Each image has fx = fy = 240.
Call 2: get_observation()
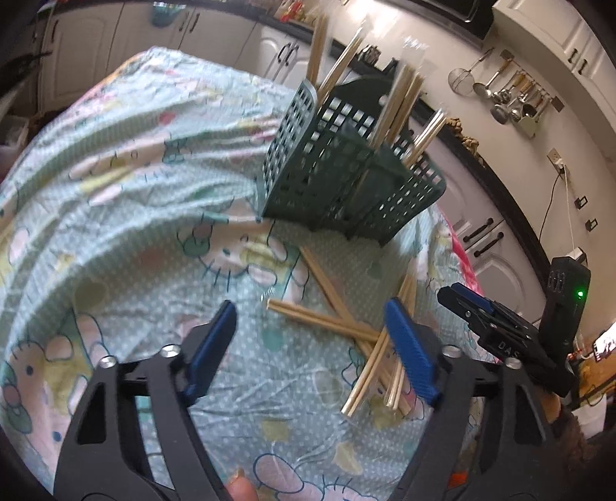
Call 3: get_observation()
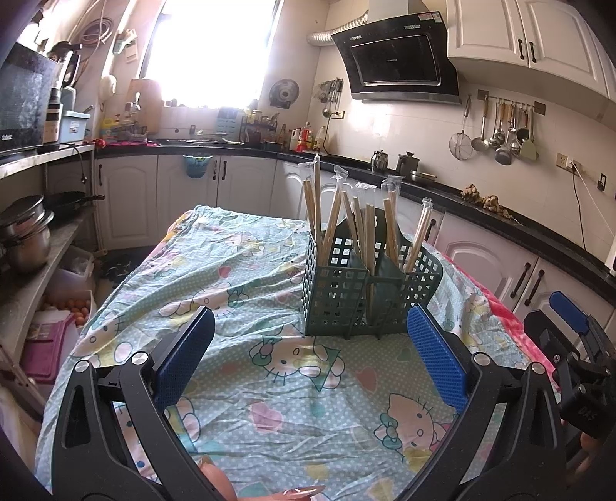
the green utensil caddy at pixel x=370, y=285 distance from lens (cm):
27.5
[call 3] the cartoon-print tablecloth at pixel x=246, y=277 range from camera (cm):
39.6
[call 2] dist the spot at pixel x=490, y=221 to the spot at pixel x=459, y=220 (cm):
10.9
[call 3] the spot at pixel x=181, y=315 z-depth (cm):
27.6
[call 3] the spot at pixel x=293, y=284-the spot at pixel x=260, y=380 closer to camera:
spot at pixel x=260, y=380
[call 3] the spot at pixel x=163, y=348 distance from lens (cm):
6.9
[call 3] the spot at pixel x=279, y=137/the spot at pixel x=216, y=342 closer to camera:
spot at pixel x=216, y=342
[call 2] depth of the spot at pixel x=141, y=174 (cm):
17.2
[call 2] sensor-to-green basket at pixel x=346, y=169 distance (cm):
19.0
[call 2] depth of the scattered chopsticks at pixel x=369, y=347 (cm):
19.3
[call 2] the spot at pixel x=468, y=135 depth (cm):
93.5
